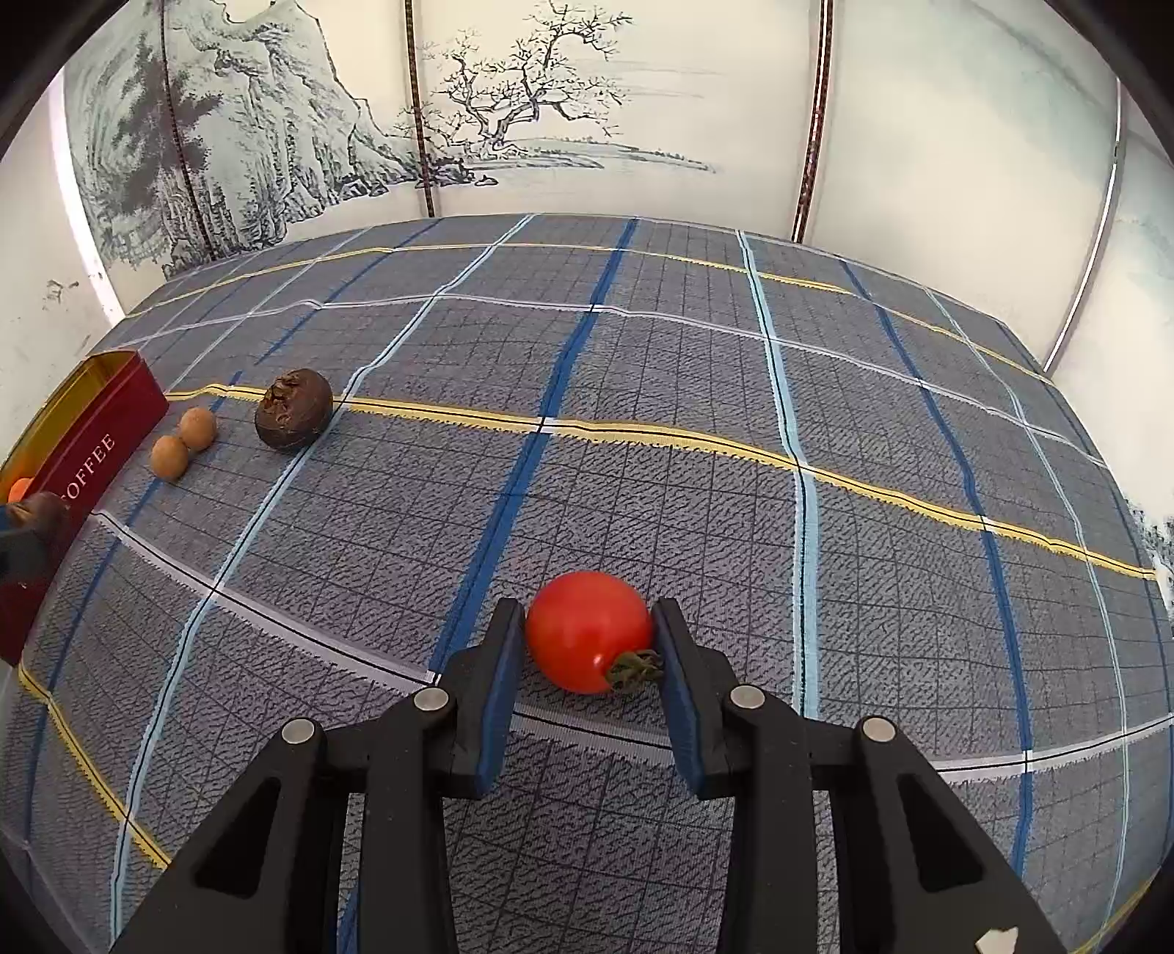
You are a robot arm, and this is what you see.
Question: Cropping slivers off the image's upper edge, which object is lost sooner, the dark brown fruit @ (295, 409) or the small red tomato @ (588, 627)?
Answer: The dark brown fruit.

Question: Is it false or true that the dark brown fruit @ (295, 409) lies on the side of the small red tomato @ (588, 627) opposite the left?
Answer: False.

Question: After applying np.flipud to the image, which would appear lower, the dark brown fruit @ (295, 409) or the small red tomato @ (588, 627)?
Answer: The dark brown fruit.

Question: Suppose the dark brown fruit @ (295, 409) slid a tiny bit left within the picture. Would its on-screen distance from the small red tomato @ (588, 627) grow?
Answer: Yes.

